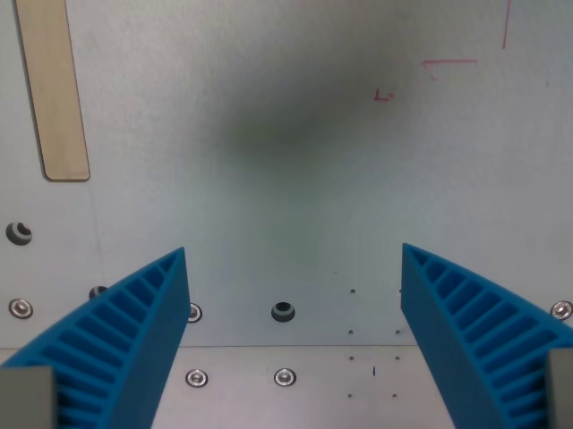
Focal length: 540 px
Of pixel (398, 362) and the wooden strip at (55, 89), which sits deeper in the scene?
Pixel (398, 362), I'd say.
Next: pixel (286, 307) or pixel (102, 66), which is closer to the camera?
It's pixel (102, 66).
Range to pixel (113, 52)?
Roughly 10.2 inches.
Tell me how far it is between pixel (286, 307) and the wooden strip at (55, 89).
About 6.8 inches, straight-line.
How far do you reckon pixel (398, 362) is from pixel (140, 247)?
It's about 6.8 inches.
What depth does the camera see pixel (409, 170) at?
Roughly 11.3 inches from the viewpoint.
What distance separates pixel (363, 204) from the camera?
It's about 11.6 inches away.
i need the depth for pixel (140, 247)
Around 11.9 inches.
